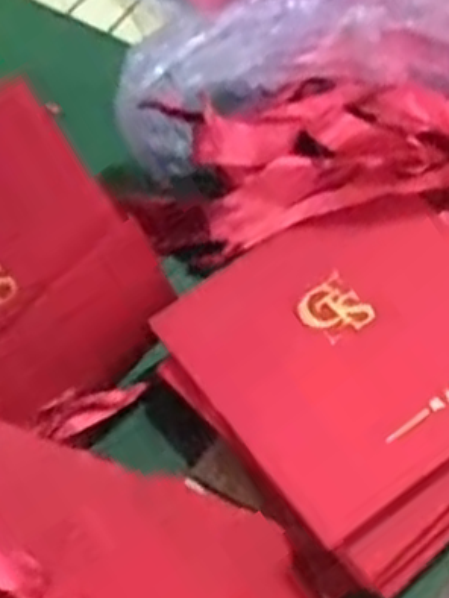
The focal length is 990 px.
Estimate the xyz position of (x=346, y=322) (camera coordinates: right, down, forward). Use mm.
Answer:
(55, 11, 441)

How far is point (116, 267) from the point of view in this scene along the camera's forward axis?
449 millimetres

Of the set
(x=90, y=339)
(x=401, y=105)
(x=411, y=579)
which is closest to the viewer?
(x=411, y=579)

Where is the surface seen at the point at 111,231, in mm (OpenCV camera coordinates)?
(-49, -29, 446)

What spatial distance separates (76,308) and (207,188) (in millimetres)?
108

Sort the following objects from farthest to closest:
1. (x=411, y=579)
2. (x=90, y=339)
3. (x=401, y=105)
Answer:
(x=401, y=105) → (x=90, y=339) → (x=411, y=579)

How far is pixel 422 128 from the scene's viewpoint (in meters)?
0.493

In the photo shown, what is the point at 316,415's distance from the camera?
42.3cm

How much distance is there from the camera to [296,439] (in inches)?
16.44

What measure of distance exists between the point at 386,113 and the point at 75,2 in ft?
0.739

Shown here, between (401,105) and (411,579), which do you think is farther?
(401,105)

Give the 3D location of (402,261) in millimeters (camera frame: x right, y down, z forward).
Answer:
(83, -17, 456)

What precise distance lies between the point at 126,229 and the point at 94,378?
0.225 feet

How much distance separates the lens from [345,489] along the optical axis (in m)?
0.410

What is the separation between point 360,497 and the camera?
1.343 feet

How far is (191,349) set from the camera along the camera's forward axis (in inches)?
17.39

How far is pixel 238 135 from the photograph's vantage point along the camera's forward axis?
511 millimetres

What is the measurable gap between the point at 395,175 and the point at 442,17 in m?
0.079

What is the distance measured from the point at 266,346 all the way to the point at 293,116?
13.7 centimetres

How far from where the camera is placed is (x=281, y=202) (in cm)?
49.5

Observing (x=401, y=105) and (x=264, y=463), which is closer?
(x=264, y=463)

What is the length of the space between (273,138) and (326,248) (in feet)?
0.244
